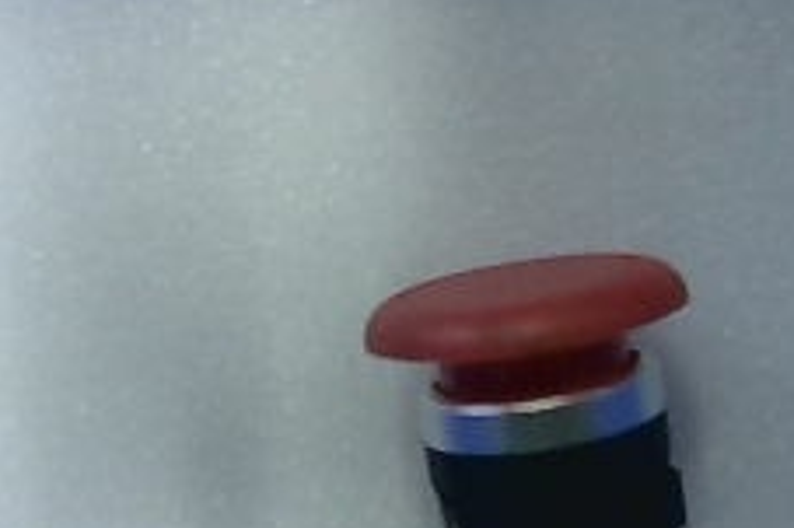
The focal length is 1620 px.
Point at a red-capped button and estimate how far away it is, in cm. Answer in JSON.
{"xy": [519, 330], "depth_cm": 17.8}
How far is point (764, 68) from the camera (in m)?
0.208
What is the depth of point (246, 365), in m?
0.212
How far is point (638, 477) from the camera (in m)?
0.186
